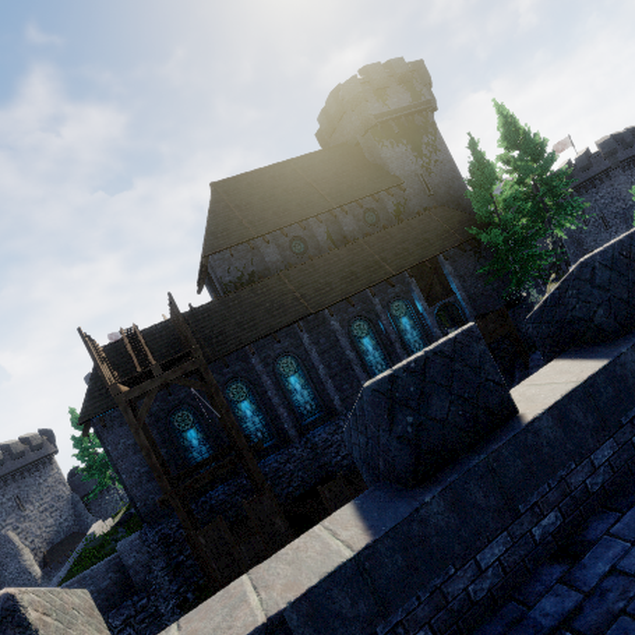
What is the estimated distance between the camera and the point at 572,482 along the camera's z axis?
386 cm

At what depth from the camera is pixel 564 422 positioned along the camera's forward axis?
3.94 meters

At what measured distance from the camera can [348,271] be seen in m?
27.7

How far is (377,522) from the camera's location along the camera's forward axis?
3.48 m

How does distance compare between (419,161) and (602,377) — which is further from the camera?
(419,161)

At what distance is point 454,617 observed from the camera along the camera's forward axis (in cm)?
331

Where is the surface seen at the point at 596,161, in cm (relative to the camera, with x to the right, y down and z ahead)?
(3057, -1714, 4676)

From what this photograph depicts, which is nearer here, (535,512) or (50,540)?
(535,512)

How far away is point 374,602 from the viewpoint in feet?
10.4

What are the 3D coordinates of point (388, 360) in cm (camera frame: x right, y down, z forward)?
(441, 262, 2689)

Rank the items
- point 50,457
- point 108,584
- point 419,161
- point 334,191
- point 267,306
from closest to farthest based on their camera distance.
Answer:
1. point 108,584
2. point 267,306
3. point 334,191
4. point 419,161
5. point 50,457

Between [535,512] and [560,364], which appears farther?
[560,364]

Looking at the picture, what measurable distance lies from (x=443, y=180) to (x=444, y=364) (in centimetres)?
3347

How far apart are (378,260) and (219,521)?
1802 cm

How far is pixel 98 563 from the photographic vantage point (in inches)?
812

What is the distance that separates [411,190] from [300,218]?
30.6ft

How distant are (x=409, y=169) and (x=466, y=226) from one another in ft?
21.9

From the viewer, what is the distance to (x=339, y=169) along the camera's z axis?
33.5 m

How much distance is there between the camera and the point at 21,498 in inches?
1930

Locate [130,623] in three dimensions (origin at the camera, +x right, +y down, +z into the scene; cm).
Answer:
(-790, 1303, 1951)

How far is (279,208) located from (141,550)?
21026 mm

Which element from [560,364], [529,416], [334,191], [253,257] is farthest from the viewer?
[334,191]

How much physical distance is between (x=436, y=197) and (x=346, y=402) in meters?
17.9
